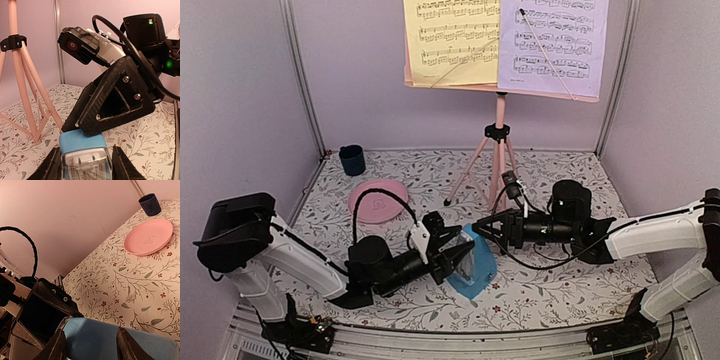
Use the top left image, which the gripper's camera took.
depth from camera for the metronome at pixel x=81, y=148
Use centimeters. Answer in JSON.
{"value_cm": 8.7}
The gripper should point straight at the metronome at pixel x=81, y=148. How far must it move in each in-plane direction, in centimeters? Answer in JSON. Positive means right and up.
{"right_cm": -0.4, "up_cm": 1.0}
